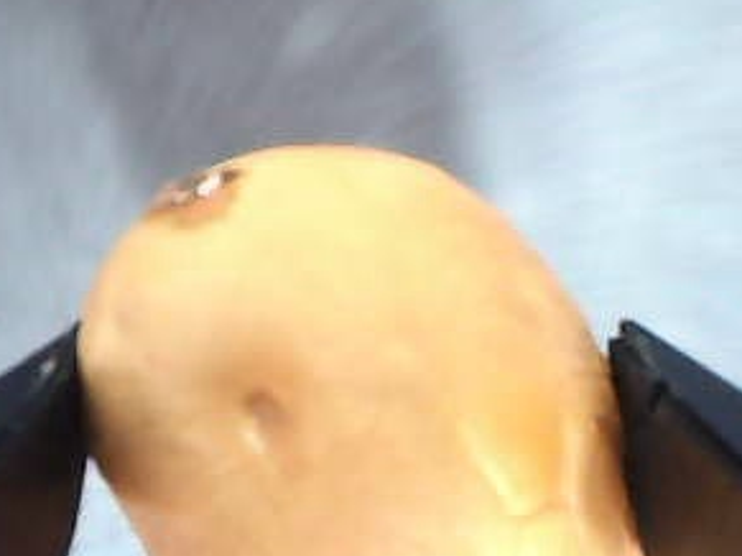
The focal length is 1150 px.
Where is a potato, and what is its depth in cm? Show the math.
Location: (353, 406)
Endpoints: (137, 525), (612, 407)
Size in pixels = √((612 − 137)² + (525 − 407)²) = 489 px
Physical size ≈ 5.2 cm
Depth = focal length × physical size / size in pixels = 1150 × 5.2 / 489 = 12.2 cm
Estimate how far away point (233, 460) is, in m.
0.115
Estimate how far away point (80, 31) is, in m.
0.210
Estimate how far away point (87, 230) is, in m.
0.212
